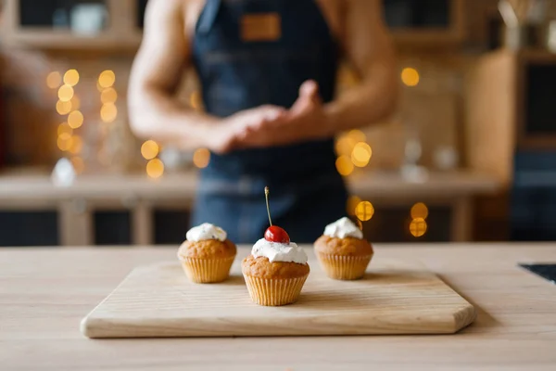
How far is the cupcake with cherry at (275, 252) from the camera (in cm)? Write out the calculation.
Opposite edges: (266, 186), (281, 305)
Real span ≈ 16.6 cm
Apparent span = √((281 − 266)² + (305 − 186)²) = 120 px
Focal length ≈ 580 px
Distance = focal length × real span ÷ apparent span = 580 × 16.6 ÷ 120 = 80.2 cm
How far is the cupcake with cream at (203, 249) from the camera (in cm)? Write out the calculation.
Opposite edges: (207, 222), (207, 283)
Real span ≈ 9.5 cm
Apparent span = 283 − 222 = 61 px
Distance = focal length × real span ÷ apparent span = 580 × 9.5 ÷ 61 = 90.3 cm
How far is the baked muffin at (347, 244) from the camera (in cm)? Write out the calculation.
Opposite edges: (326, 226), (361, 277)
Real span ≈ 9.9 cm
Apparent span = √((361 − 326)² + (277 − 226)²) = 62 px
Distance = focal length × real span ÷ apparent span = 580 × 9.9 ÷ 62 = 92.6 cm
